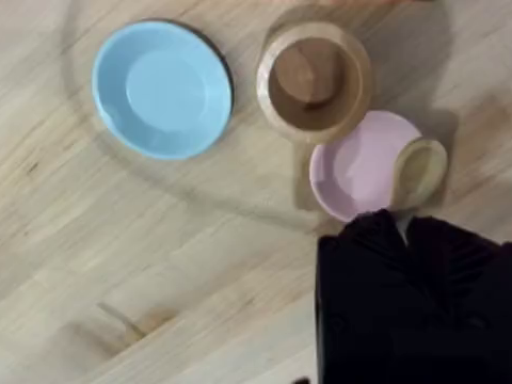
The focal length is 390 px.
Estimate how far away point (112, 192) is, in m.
0.26
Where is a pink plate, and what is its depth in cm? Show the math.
Location: (351, 161)
Endpoints: (334, 215), (382, 110)
Size in pixels = √((382 - 334)² + (215 - 110)²) = 115 px
Actual size ≈ 7.7 cm
Depth = focal length × actual size / size in pixels = 390 × 7.7 / 115 = 26.1 cm
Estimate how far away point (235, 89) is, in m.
0.24
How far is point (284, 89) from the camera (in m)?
0.23
